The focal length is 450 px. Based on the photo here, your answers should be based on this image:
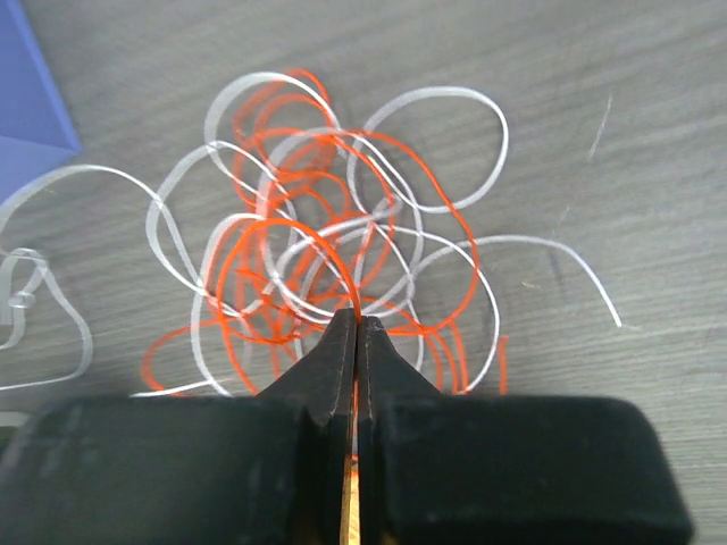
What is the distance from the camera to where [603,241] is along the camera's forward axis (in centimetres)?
21.1

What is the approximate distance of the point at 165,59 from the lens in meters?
0.270

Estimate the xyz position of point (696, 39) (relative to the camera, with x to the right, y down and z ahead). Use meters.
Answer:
(0.146, -0.102, 0.194)

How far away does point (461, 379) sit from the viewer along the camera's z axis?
235 millimetres

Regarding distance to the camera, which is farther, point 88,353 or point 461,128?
point 88,353

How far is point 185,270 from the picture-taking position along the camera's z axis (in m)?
0.279

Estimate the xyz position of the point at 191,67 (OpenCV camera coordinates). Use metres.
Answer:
(-0.105, -0.123, 0.266)

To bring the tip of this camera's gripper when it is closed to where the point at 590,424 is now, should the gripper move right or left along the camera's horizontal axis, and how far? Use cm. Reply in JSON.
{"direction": "right", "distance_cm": 2.0}

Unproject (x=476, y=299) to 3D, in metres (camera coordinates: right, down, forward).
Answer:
(0.057, 0.014, 0.230)

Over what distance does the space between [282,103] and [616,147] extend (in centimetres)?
17.4

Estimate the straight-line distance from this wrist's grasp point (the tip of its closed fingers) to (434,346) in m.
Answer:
0.099

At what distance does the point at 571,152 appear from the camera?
8.32 inches

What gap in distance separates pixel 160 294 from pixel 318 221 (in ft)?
0.392

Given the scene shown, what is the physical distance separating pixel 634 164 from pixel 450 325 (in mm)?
116

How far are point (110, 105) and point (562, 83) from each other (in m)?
0.270

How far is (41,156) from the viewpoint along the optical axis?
0.913ft

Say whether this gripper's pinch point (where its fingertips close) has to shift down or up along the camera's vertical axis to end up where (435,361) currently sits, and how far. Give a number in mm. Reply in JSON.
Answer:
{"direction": "down", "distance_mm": 30}

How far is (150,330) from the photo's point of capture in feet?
0.953

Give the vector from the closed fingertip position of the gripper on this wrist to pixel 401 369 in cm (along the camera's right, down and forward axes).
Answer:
(1.0, 0.3, -5.6)

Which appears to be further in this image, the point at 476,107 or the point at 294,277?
the point at 294,277

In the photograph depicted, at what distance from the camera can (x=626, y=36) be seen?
0.659 ft

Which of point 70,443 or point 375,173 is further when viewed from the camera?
point 375,173

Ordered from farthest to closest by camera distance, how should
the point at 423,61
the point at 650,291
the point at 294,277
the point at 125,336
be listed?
the point at 125,336, the point at 294,277, the point at 423,61, the point at 650,291

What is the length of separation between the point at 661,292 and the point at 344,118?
180 millimetres

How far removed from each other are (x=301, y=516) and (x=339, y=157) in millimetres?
216

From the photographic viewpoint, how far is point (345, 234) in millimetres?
246

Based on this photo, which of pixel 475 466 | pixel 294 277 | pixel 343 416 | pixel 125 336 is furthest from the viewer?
pixel 125 336
